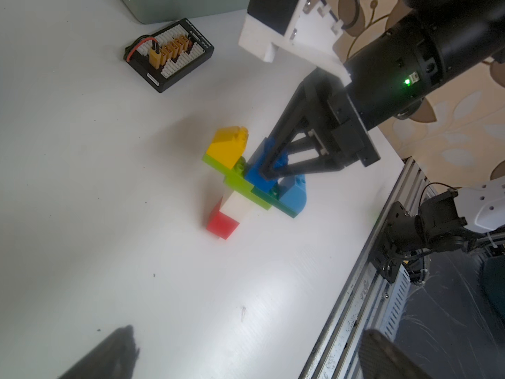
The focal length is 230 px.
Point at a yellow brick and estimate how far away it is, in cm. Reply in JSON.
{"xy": [226, 149], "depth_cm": 24.0}
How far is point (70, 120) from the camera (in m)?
0.282
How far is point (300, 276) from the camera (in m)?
0.371
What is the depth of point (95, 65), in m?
0.319
